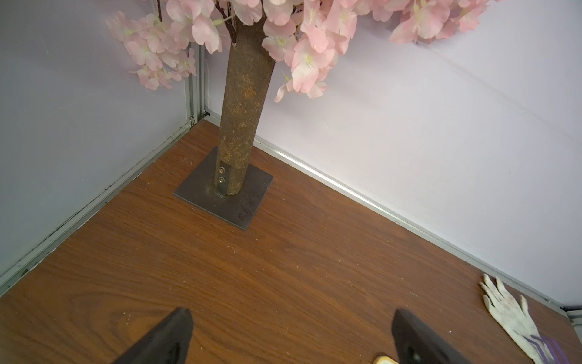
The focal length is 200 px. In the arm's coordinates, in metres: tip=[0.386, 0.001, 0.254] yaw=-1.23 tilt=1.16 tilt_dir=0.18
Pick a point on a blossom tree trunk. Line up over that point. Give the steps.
Blossom tree trunk: pixel (242, 110)
Spot straight below the gripper: (233, 346)
Offset right in the image ~ -0.046 m, after correcting for the viewing angle (in raw pixels, the point is right of the landing spot)
Offset up in the image ~ 0.220 m
Image right, in the arm's axes = (cos(yaw), sin(yaw)) = (cos(-1.23), sin(-1.23)) = (0.334, -0.942)
Image up, in the arm's axes = (-sin(yaw), cos(yaw)) = (0.942, 0.334)
Move = offset right * image right + offset up * image up = -0.046 * (0.334, -0.942) + 0.220 * (0.942, 0.334) = (0.192, 0.117) m
New position = tip + move = (0.386, 0.001) + (0.192, 0.117) = (0.578, 0.118) m
Length of the move = sqrt(0.192**2 + 0.117**2) = 0.225 m
Lined up already (within 0.02 m)? 0.225 >= 0.02, so no
